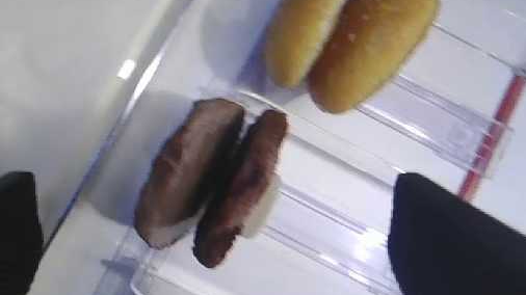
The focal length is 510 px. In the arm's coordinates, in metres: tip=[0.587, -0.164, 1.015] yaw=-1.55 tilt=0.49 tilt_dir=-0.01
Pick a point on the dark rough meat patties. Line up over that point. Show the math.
Dark rough meat patties: at (211, 185)
Going straight down, the gripper lands at: (210, 172)
Gap right in the image: about 0.001 m
Gap up in the image: about -0.008 m
Image right, in the arm's axes = (cos(yaw), sin(yaw)) = (cos(-1.55), sin(-1.55)) = (0.021, -1.000)
Image up, in the arm's axes = (-sin(yaw), cos(yaw)) = (1.000, 0.021)
Move = gap right * image right + gap up * image up = 0.001 * (0.021, -1.000) + (-0.008) * (1.000, 0.021) = (-0.008, -0.001) m
Goal = tip + move = (0.587, -0.164) + (-0.008, -0.001) = (0.579, -0.165) m
Distance to move = sqrt((-0.008)^2 + (-0.001)^2) = 0.008 m
Lined up to begin with (within 0.02 m)? 0.008 < 0.02, so yes
